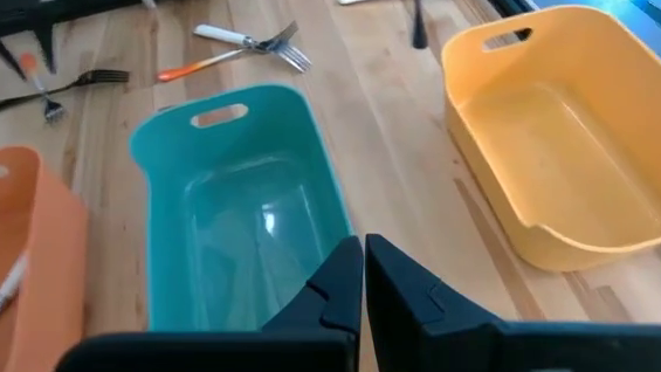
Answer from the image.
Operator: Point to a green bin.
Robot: (242, 226)
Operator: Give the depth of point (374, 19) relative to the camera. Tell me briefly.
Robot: Estimated at 46.5 cm.
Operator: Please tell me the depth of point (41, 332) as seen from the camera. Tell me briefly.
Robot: Roughly 25.0 cm from the viewpoint.
